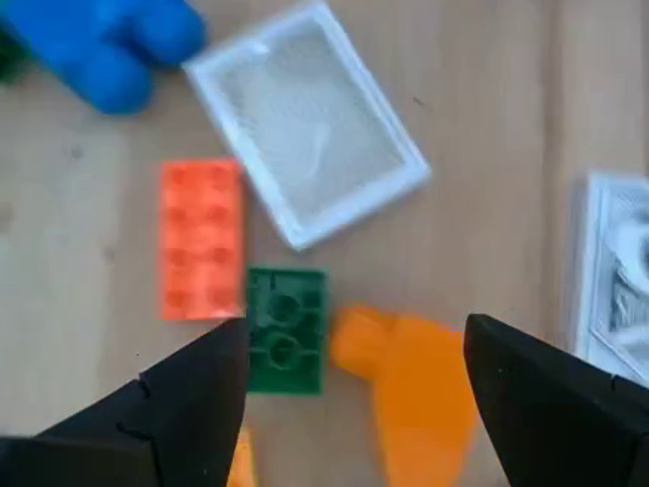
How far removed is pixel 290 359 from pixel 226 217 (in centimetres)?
6.0

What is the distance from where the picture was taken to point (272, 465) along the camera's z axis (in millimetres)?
195

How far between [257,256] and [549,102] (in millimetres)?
152

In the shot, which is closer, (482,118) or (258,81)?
(258,81)

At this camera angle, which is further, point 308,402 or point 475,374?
point 308,402

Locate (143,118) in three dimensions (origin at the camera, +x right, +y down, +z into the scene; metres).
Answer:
(-0.081, -0.056, 0.214)

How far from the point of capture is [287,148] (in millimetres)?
197

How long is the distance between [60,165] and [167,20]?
7.9cm

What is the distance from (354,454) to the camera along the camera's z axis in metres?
0.197

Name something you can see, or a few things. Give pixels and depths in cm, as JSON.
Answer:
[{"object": "orange flat brick", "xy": [200, 238], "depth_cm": 18.7}, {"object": "white card", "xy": [309, 121], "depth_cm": 19.9}, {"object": "green square brick", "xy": [285, 329], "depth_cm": 18.3}]

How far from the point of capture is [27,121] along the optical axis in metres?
0.211

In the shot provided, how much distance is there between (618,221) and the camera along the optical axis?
198 millimetres

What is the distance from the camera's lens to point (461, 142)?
220 millimetres

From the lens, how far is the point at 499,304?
0.689ft

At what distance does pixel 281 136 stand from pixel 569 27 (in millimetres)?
150

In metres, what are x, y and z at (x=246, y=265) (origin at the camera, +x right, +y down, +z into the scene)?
(-0.033, 0.009, 0.206)

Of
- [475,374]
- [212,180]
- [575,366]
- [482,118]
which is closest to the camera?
[575,366]

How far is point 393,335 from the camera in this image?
17.6cm
